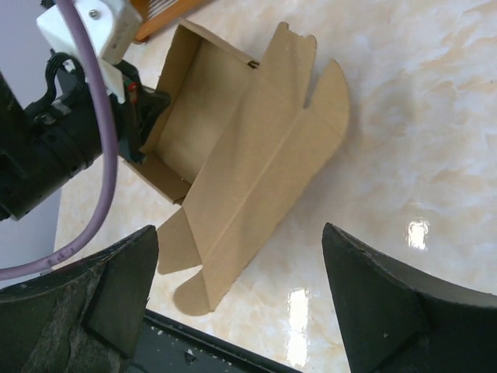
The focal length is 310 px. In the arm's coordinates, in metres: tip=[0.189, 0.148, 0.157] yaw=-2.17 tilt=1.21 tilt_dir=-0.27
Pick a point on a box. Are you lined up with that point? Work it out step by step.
Box: at (235, 151)
Spot straight below the gripper: (356, 241)
Error right in the image ≈ -0.084 m
Error up in the image ≈ 0.084 m
Image right, in the arm's axes = (cos(yaw), sin(yaw)) = (cos(-2.17), sin(-2.17)) = (-0.564, -0.826)
Image up, in the arm's axes = (-sin(yaw), cos(yaw)) = (0.826, -0.564)
Move = error right × image right + error up × image up = -0.084 × (-0.564, -0.826) + 0.084 × (0.826, -0.564) = (0.117, 0.022) m
New position = tip + move = (0.189, 0.148) + (0.117, 0.022) = (0.306, 0.170) m
Distance to move = √(0.117² + 0.022²) = 0.119 m
Lined up (within 0.02 m)? 0.119 ≥ 0.02, so no
